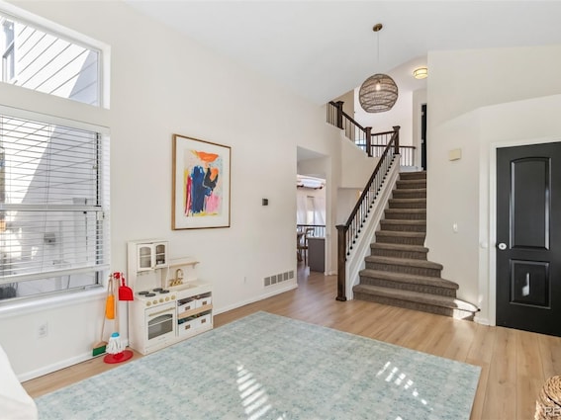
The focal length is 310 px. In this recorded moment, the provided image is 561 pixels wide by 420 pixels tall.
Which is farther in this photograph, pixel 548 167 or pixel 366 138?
pixel 366 138

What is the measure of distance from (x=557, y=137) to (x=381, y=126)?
29.2ft

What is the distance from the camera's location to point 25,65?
275 cm

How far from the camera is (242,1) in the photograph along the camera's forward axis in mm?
3503

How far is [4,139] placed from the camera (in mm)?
2590

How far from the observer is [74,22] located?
2.89 meters

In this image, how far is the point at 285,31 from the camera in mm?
4106

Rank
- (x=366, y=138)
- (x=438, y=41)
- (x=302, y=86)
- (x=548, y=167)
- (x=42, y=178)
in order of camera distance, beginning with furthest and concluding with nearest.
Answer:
(x=366, y=138)
(x=302, y=86)
(x=438, y=41)
(x=548, y=167)
(x=42, y=178)

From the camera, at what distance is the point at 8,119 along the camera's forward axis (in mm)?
2603

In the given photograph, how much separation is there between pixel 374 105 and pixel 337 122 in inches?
117

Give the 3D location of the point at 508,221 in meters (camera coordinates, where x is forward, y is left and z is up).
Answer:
(3.61, -2.71, -0.14)

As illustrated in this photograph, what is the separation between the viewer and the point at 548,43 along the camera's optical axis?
12.7 feet

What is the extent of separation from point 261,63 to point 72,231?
11.0 ft

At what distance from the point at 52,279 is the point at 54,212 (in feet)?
2.04

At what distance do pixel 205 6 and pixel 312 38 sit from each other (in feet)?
5.06

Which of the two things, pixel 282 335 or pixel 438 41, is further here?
pixel 438 41

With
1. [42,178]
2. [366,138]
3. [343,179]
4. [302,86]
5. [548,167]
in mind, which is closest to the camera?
[42,178]

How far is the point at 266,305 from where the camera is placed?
464 cm

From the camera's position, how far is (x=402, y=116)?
11.0 m

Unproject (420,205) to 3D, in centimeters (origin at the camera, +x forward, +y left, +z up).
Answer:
(605, -277, 10)

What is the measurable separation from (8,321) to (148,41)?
297cm

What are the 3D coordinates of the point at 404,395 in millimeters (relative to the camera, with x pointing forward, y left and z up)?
(2325, -937, -1405)

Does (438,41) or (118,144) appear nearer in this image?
(118,144)
